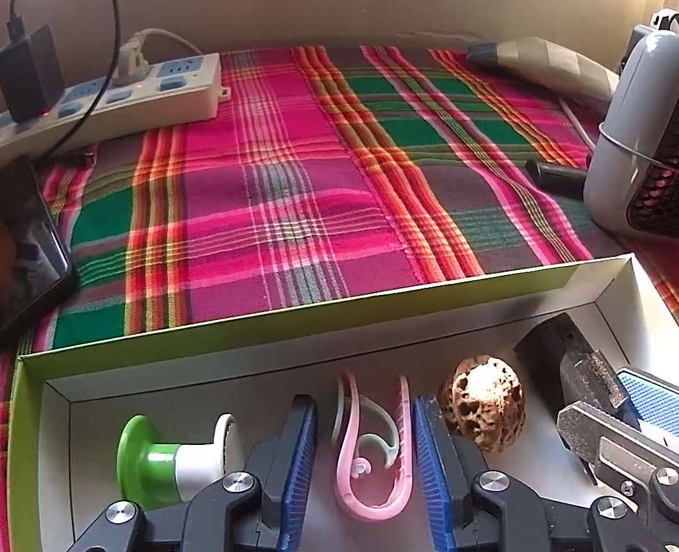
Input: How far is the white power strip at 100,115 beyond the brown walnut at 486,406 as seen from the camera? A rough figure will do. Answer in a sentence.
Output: The additional distance from the camera to the white power strip at 100,115, beyond the brown walnut at 486,406, is 0.11 m.
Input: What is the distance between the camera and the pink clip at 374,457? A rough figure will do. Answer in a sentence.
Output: Along the camera's viewing axis, the pink clip at 374,457 is 0.11 m out.
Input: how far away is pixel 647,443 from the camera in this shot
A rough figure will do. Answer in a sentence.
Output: Relative to the camera, pixel 647,443 sits at a depth of 0.08 m.
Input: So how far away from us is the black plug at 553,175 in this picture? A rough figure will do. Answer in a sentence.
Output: The black plug at 553,175 appears at a camera distance of 0.22 m.
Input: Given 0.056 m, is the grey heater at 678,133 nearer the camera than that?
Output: No
